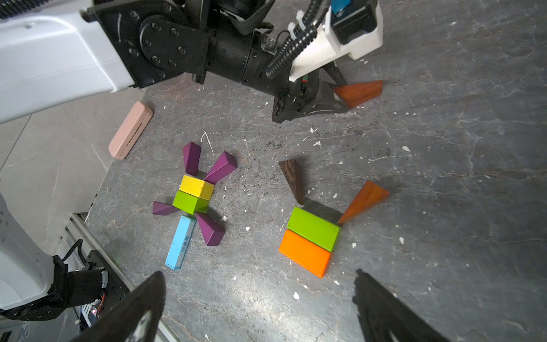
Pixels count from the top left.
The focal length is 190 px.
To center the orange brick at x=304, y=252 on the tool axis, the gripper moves 4.8 cm right and 9.9 cm down.
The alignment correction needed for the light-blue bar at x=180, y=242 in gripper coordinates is 15.3 cm left and 17.5 cm down.
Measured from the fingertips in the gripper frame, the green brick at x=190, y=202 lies 13.4 cm left, 11.3 cm down and 22.1 cm forward.
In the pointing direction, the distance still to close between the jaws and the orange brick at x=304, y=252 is 10.6 cm.
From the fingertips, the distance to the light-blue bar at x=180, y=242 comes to 30.3 cm.
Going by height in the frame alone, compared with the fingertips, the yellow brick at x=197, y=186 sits higher.
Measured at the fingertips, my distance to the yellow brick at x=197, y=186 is 28.1 cm.
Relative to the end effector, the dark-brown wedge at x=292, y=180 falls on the right.
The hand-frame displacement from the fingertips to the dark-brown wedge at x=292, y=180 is 3.8 cm right, 4.3 cm down and 17.1 cm forward.
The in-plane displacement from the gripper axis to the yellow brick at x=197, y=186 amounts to 12.3 cm left and 9.1 cm down.
